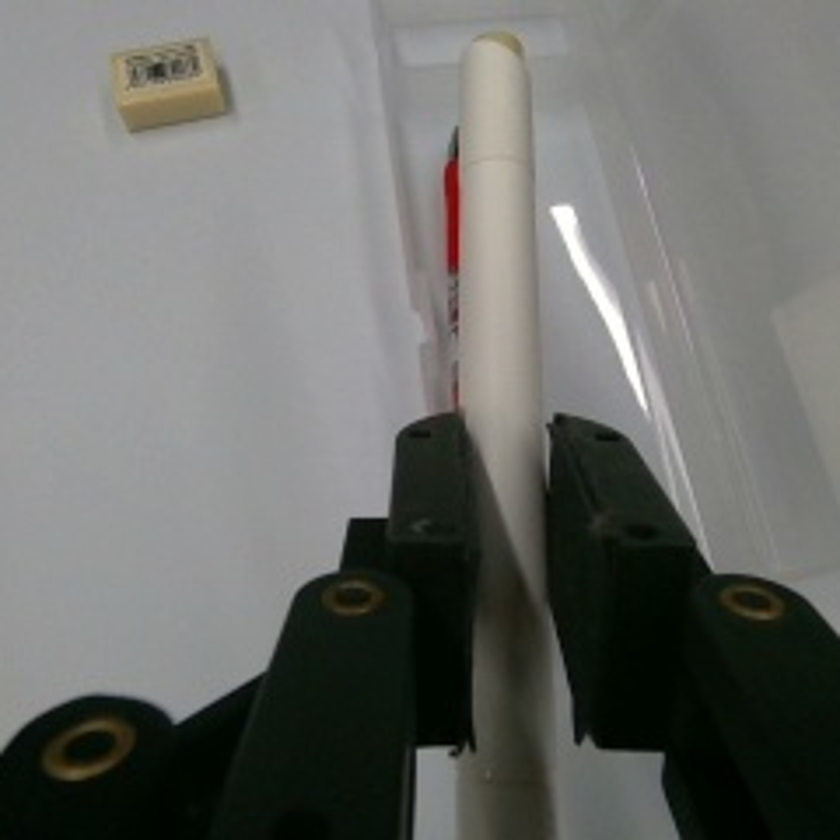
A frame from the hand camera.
> Would the lens need a longer focus distance for the small cream eraser seen at <166, 85> than for the white pen seen at <498, 264>? Format: JSON
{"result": "yes"}
> Would a left-to-right scan of this photo reach the small cream eraser seen at <166, 85> before the white pen seen at <498, 264>? Format: JSON
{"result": "yes"}
> Would the camera flash's light be stronger by the time it reached the white pen seen at <498, 264> than at the small cream eraser seen at <166, 85>? Format: JSON
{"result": "yes"}
> If this photo were printed on clear film and viewed from the back, would the white pen seen at <498, 264> be on the right or left of the small cream eraser seen at <166, 85>? Format: JSON
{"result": "left"}
> A scan reads the image's pixels row by row starting from the top. Which does it reach first, the small cream eraser seen at <166, 85> or the white pen seen at <498, 264>? Format: JSON
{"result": "the small cream eraser"}
